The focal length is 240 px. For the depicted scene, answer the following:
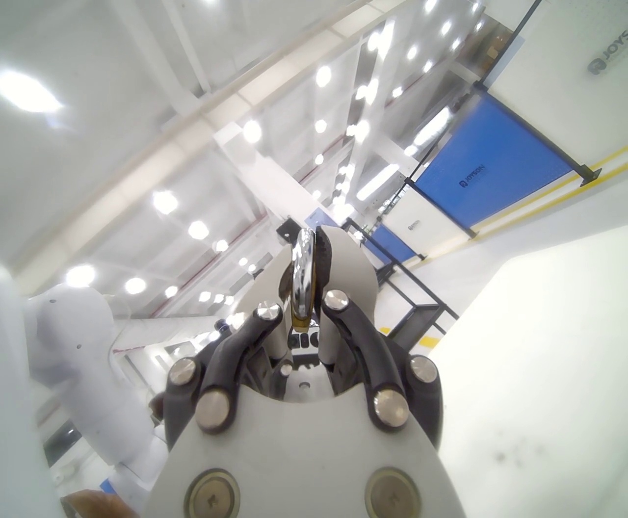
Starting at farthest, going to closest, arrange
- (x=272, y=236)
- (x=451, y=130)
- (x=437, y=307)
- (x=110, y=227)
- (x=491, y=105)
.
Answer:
(x=272, y=236) → (x=110, y=227) → (x=451, y=130) → (x=491, y=105) → (x=437, y=307)

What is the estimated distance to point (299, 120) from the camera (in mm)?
3754

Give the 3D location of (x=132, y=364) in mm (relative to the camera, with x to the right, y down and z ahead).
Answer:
(-3283, 2172, 4179)

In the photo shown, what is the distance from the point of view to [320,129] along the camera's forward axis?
420.4 centimetres

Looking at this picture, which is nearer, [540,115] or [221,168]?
[540,115]

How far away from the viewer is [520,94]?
1584mm

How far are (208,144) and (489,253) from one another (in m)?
3.23

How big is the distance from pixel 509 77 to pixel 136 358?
6363 millimetres

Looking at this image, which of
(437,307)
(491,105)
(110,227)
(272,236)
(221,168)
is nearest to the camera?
(437,307)

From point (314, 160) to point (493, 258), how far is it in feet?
11.89

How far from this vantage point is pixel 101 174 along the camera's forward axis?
252.9 cm

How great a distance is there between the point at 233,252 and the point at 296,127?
2.80m

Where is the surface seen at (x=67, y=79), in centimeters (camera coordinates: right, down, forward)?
(-205.5, -142.3, 179.3)

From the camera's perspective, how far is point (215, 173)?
3.44 metres

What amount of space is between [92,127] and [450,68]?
21.160 feet

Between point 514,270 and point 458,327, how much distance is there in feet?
0.62

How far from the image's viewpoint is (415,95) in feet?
16.13

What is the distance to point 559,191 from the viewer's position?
5.978ft

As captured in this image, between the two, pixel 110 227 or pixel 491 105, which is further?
pixel 110 227

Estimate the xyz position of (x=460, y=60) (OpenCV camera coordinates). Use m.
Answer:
(3.290, -4.041, 4.784)

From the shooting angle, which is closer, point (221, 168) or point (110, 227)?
point (110, 227)

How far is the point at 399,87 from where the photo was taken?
14.667 ft

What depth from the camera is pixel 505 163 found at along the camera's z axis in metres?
2.03
